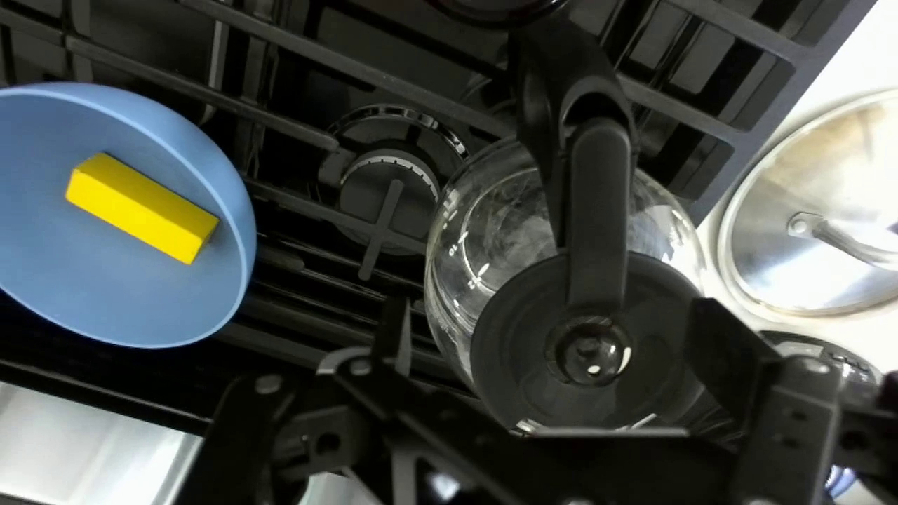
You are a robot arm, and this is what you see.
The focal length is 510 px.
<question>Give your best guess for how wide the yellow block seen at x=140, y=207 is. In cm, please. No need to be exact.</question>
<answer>4 centimetres.</answer>
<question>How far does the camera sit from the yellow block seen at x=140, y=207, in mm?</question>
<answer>322 millimetres.</answer>
